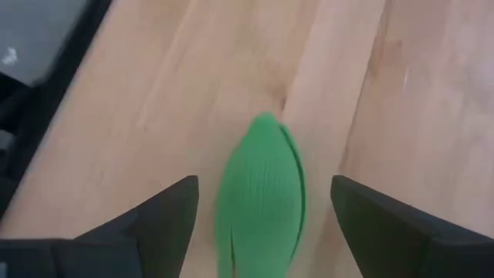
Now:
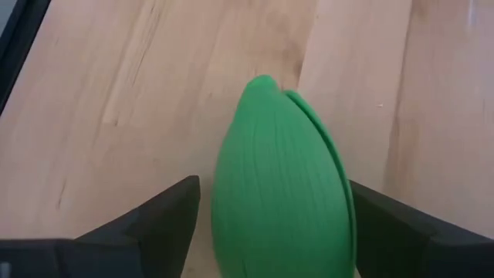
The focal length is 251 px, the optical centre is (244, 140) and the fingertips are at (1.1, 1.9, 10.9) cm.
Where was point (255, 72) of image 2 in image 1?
[253, 101]
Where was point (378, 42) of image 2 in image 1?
[342, 89]
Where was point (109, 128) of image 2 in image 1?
[140, 133]
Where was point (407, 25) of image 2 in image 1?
[364, 77]
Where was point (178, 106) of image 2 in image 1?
[194, 121]
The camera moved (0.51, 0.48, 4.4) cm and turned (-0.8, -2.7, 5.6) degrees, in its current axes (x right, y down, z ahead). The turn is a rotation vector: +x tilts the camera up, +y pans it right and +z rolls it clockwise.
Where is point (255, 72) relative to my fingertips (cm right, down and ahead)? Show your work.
Same point in image 1: (253, 101)
Lens distortion: small
Without the rotation = (253, 101) rotated by (0.8, 2.7, -5.6) degrees = (261, 96)
Parallax in y = 96 - 72 = 24 px
Pixels from centre = 96 - 140 = -44 px
Depth = (focal length * move down - pixels from centre * move ahead) / parallax = (251 * 0.48 - (-44) * 4.4) / 24 = (120.48 - (-193.6)) / 24 = 314.08 / 24 = 13.1 cm
Right of the camera = (x - centre x) * depth / focal length = (255 - 244) * 13.1 / 251 = 0.6 cm
Down from the camera = (y - centre y) * depth / focal length = (72 - 140) * 13.1 / 251 = -3.5 cm
From the fingertips = (right, down, depth) - fingertips = (0.6, -3.5, 13.1) - (1.1, 1.9, 10.9) = (-0.5, -5.4, 2.2) cm
Between the fingers? no
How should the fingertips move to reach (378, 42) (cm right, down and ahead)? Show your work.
Same point in image 1: (342, 89)
Lens distortion: small
Without the rotation = (342, 89) rotated by (0.8, 2.7, -5.6) degrees = (350, 74)
Parallax in y = 74 - 42 = 32 px
Pixels from centre = 74 - 140 = -66 px
Depth = (focal length * move down - pixels from centre * move ahead) / parallax = (251 * 0.48 - (-66) * 4.4) / 32 = (120.48 - (-290.4)) / 32 = 410.88 / 32 = 12.8 cm
Right of the camera = (x - centre x) * depth / focal length = (378 - 244) * 12.8 / 251 = 6.8 cm
Down from the camera = (y - centre y) * depth / focal length = (42 - 140) * 12.8 / 251 = -5.0 cm
From the fingertips = (right, down, depth) - fingertips = (6.8, -5.0, 12.8) - (1.1, 1.9, 10.9) = (5.7, -6.9, 1.9) cm
Between the fingers? no
